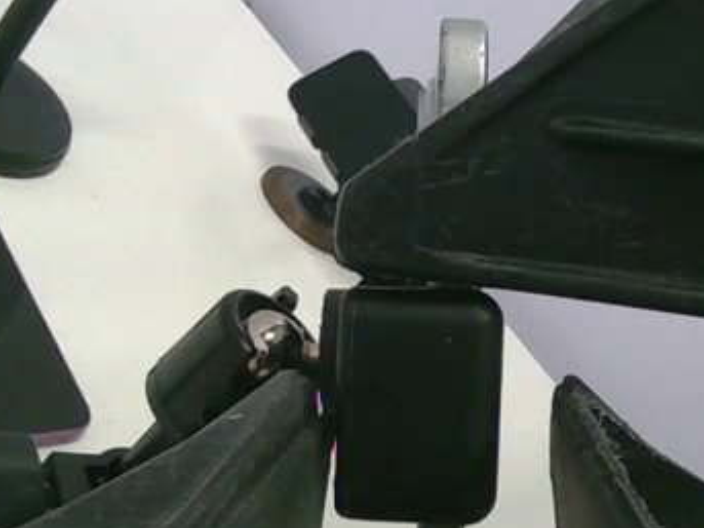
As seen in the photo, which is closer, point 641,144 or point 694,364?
point 641,144

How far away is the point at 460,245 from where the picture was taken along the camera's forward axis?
12.8 centimetres

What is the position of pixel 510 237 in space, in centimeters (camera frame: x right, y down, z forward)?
(2.3, -0.4, 12.7)

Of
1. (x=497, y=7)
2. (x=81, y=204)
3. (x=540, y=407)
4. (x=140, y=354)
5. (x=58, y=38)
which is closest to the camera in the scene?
(x=140, y=354)

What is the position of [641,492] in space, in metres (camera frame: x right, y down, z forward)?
(0.030, 0.023, 0.088)

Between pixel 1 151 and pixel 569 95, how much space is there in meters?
0.429

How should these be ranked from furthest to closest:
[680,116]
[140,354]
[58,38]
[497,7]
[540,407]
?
[497,7] → [540,407] → [58,38] → [140,354] → [680,116]

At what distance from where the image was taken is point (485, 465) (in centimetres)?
12.7

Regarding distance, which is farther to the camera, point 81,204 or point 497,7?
point 497,7

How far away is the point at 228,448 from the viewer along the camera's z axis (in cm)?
10.8

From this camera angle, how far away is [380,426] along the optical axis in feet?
0.419

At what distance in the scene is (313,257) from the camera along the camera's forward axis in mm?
671

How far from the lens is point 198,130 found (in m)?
0.695

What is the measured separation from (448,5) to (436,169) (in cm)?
81.2

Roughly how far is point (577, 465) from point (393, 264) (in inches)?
1.53

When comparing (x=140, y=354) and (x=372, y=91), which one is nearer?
(x=140, y=354)

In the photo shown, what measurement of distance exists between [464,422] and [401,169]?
37mm

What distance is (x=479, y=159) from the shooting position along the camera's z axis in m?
0.127

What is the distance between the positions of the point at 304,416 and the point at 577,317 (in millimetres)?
735

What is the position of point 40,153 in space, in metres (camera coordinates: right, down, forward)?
(-0.169, -0.061, 0.515)

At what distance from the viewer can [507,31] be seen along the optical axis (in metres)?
0.864

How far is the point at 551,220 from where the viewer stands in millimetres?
126

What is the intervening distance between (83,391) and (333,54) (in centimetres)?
62.3
